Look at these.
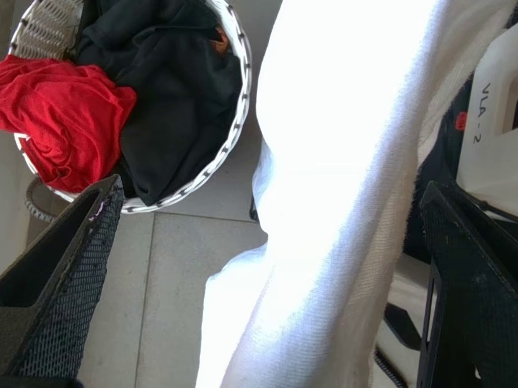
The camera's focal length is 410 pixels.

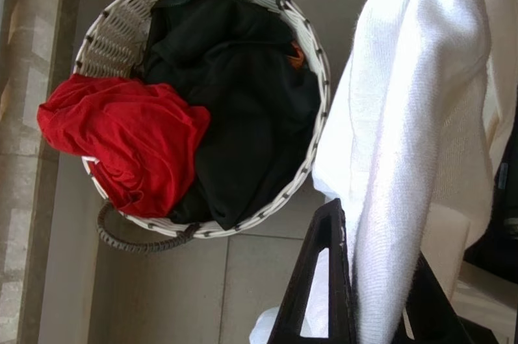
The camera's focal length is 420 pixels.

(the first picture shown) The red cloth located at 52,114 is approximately 9.1 inches in width.
